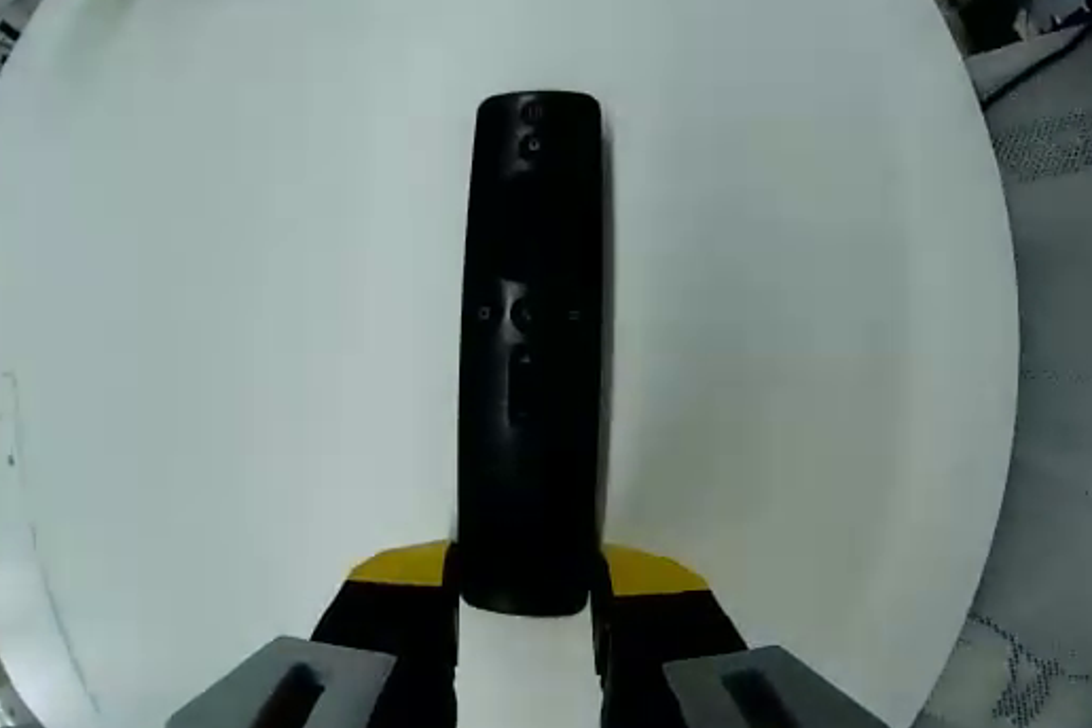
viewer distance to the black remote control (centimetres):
11.3
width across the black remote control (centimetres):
3.6
